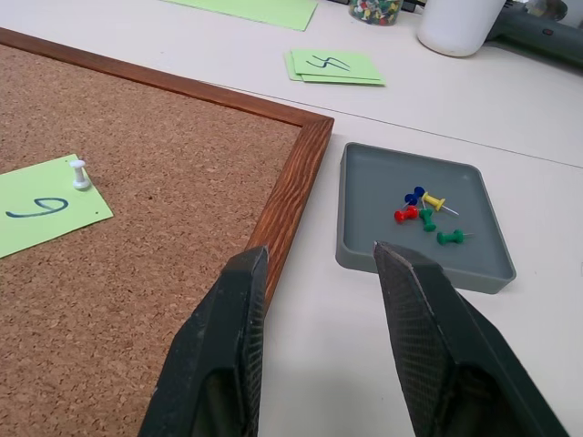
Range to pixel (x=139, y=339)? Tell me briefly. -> In camera coordinates, pixel (x=139, y=339) has a depth of 132 mm.
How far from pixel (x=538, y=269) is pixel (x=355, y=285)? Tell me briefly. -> As the crow flies, pixel (x=355, y=285) to pixel (x=538, y=269) is 110 mm.
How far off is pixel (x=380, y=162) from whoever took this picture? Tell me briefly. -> From the viewpoint of this photo, pixel (x=380, y=162) is 232 mm away.
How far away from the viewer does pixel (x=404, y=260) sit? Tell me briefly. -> The distance between the lens and pixel (x=404, y=260) is 81 mm.
